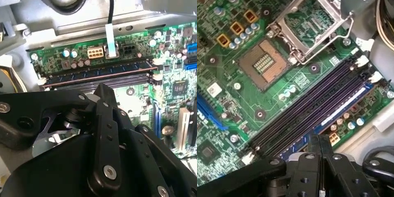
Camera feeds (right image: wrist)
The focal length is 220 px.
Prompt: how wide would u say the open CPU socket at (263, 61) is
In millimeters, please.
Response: 40 millimeters

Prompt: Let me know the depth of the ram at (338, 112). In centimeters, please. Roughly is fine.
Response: 20 centimeters

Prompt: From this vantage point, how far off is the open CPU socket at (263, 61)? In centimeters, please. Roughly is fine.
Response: 23 centimeters

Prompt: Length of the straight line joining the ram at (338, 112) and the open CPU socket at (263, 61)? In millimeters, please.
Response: 92 millimeters

